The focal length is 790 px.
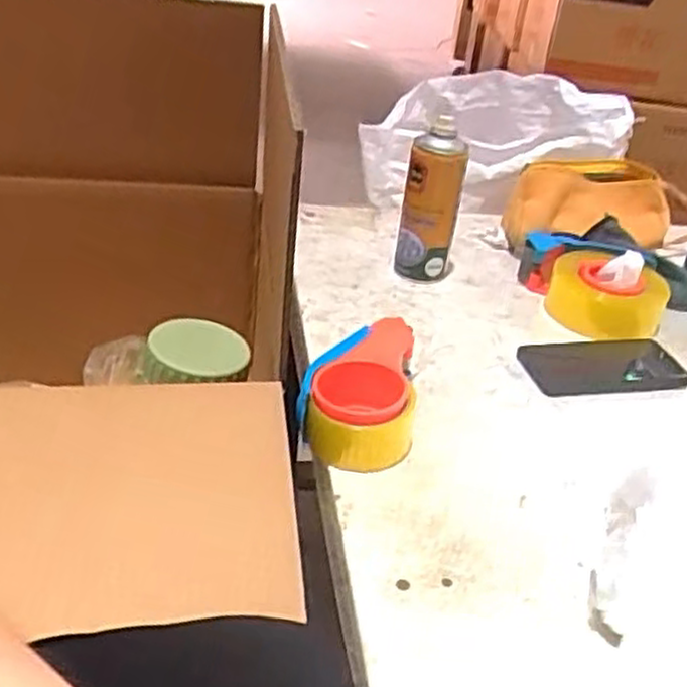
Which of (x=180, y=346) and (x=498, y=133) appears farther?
(x=498, y=133)

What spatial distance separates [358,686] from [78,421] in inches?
11.94

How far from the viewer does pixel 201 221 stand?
1020 mm

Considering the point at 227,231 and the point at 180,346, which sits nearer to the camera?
the point at 180,346

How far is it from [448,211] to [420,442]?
0.300 meters

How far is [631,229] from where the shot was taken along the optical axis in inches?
39.59

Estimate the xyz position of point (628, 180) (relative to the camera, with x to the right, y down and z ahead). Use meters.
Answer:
(0.381, -0.218, 1.051)

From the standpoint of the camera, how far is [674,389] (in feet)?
2.579

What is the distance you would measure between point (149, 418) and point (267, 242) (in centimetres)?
44.5

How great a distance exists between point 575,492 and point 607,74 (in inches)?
71.12

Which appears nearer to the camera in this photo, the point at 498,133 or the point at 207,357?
the point at 207,357

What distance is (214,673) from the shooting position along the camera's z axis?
0.460 m

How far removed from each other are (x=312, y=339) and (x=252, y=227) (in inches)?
10.67

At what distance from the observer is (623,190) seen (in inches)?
40.62

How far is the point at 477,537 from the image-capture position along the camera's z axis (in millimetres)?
586

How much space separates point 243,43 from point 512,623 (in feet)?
2.348

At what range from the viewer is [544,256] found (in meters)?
0.928

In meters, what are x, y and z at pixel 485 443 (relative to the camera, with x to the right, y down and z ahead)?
(0.124, 0.088, 0.682)

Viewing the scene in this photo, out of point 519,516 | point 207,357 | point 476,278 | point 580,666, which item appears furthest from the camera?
point 476,278

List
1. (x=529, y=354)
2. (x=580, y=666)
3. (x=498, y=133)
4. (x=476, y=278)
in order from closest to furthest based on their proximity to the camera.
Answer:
(x=580, y=666)
(x=529, y=354)
(x=476, y=278)
(x=498, y=133)

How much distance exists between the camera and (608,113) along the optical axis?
1185 millimetres

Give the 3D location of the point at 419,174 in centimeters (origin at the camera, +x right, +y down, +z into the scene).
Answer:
(8.4, -18.6, 87.5)

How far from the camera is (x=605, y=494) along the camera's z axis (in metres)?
0.614
